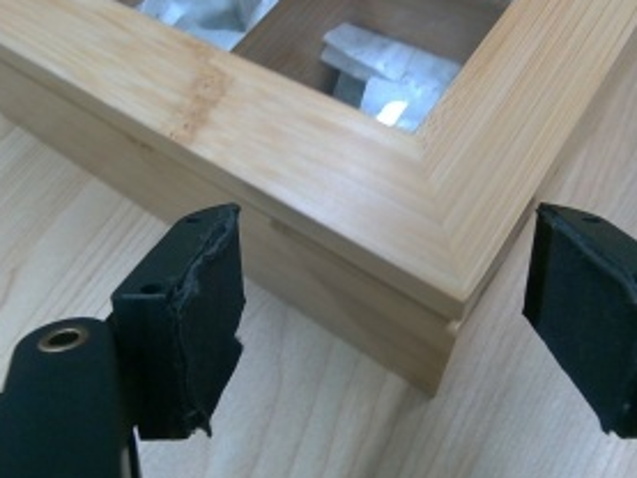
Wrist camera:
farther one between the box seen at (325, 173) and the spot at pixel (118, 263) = the spot at pixel (118, 263)
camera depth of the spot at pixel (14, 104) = 19.5 centimeters
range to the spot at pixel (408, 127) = 13.6 centimeters
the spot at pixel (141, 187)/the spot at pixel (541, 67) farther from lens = the spot at pixel (141, 187)
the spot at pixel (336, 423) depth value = 15.6 centimeters
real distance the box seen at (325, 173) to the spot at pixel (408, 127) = 5.0 centimeters
